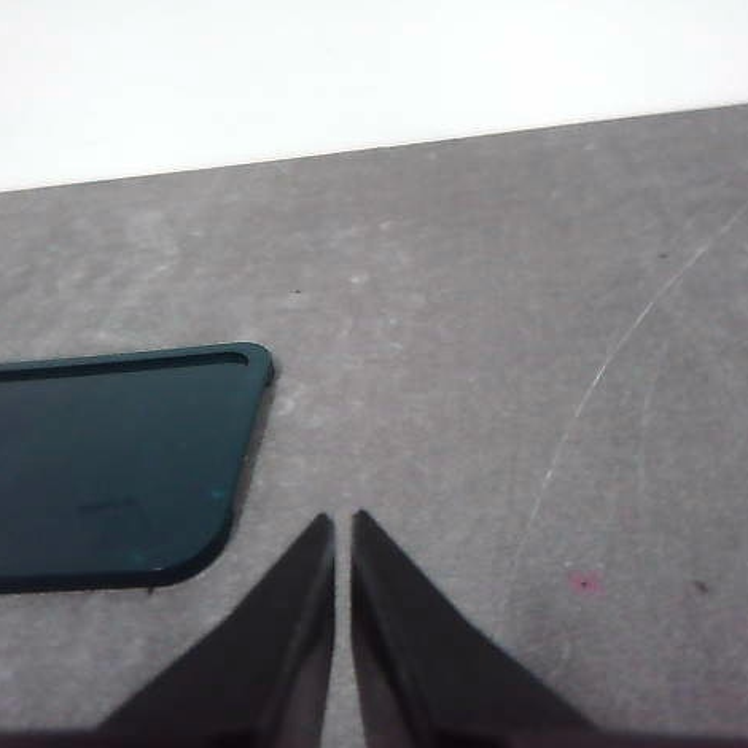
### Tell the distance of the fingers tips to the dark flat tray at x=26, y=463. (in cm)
26.9 centimeters in a straight line.

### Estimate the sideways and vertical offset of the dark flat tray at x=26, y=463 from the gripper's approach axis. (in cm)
Move the gripper 15.0 centimeters left and 9.8 centimeters down.

